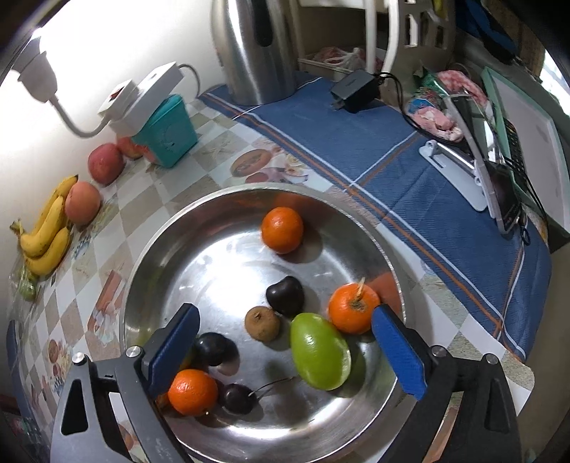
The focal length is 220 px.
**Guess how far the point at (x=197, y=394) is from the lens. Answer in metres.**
Close to 0.114 metres.

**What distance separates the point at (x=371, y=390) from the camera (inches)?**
4.6 inches, roughly.

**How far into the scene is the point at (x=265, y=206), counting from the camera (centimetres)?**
I'd estimate 18.7 centimetres.

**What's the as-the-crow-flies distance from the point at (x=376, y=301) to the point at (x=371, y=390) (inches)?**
Around 2.5 inches.

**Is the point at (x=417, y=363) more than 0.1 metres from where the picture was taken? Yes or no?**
No

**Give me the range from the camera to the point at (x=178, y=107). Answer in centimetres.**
21.5 centimetres.

